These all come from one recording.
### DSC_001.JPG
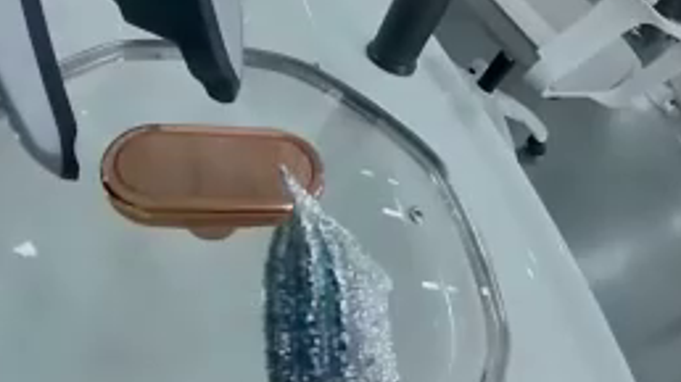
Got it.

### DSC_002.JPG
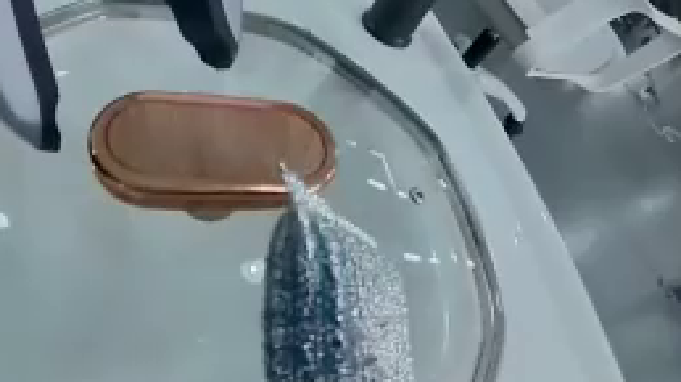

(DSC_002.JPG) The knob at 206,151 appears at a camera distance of 11.1 cm.
